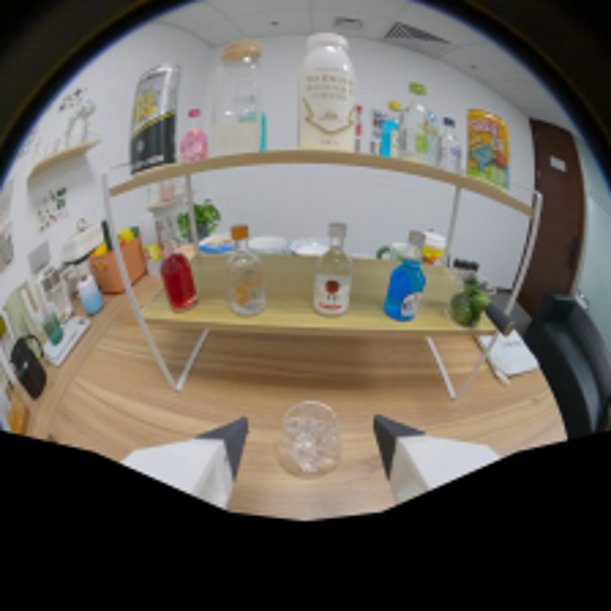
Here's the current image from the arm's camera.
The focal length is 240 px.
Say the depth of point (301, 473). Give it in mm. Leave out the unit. 238
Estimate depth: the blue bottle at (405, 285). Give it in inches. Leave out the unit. 9.2
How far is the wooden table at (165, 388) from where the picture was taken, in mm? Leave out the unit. 346
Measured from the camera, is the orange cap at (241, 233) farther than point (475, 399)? No
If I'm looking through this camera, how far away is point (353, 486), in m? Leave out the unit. 0.232
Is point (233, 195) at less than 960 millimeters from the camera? No
